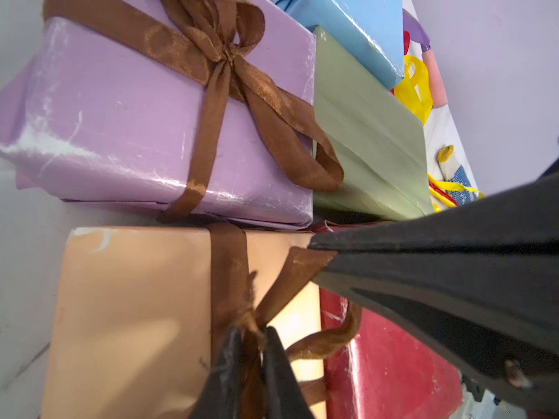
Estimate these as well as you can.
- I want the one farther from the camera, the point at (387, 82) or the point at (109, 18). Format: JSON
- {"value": "point at (387, 82)"}
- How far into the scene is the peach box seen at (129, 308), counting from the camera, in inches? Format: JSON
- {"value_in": 3.5}
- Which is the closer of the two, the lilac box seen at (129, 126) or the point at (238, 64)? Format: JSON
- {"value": "lilac box seen at (129, 126)"}
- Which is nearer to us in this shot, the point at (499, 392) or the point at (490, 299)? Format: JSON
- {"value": "point at (490, 299)"}
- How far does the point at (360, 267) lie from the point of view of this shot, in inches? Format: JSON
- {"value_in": 3.0}
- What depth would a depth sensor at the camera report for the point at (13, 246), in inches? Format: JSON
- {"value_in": 4.4}
